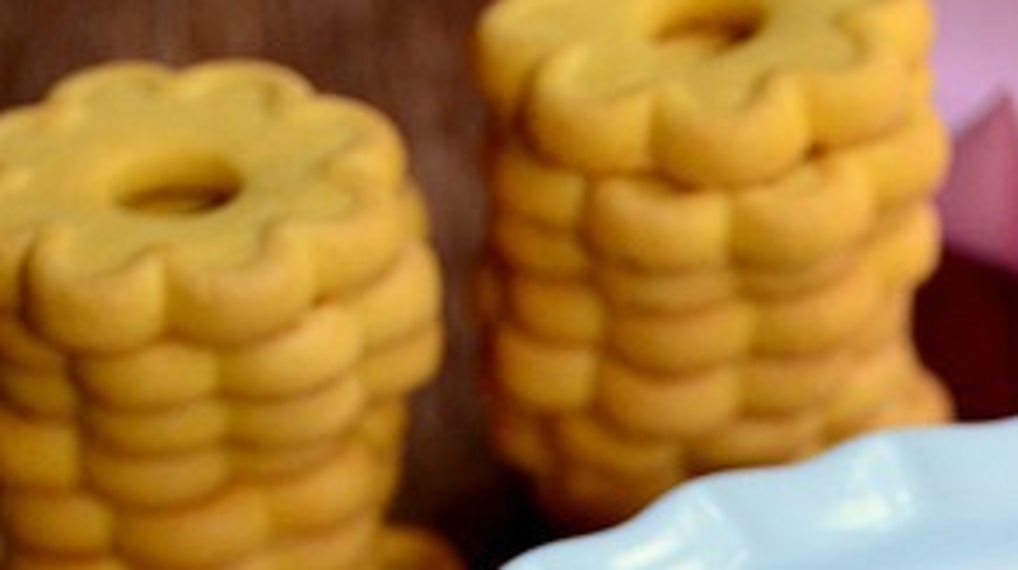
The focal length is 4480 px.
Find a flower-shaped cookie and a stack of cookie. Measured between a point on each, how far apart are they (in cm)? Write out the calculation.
Flower-shaped cookie: pixel (704, 43), depth ≈ 49.8 cm
Stack of cookie: pixel (701, 197), depth ≈ 47.3 cm
Offset in the image plane ≈ 2.1 cm
Depth offset = 49.8 - 47.3 = 2.5 cm
Distance = √(offset in the image plane² + depth offset²) = √(2.1² + 2.5²) = 3.3 cm
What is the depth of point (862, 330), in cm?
49.5
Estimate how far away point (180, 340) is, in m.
0.46
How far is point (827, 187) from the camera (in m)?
0.48
